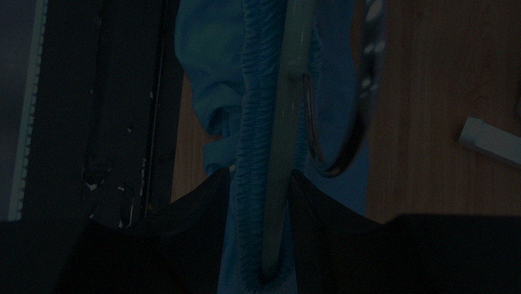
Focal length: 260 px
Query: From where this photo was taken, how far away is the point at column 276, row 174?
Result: About 13.9 centimeters.
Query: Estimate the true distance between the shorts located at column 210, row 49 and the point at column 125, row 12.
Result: About 10.7 centimeters.
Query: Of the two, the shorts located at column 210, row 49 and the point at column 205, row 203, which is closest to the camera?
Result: The point at column 205, row 203.
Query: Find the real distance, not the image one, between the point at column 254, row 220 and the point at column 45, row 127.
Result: About 26.0 centimeters.
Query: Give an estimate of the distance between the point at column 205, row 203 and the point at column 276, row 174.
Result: About 5.1 centimeters.
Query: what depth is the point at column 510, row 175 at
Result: About 32.7 centimeters.
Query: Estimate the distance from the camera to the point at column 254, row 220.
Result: About 14.4 centimeters.
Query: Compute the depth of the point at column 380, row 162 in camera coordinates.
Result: About 31.1 centimeters.
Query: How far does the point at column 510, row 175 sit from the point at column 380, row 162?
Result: About 17.3 centimeters.
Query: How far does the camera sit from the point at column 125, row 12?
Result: About 28.8 centimeters.
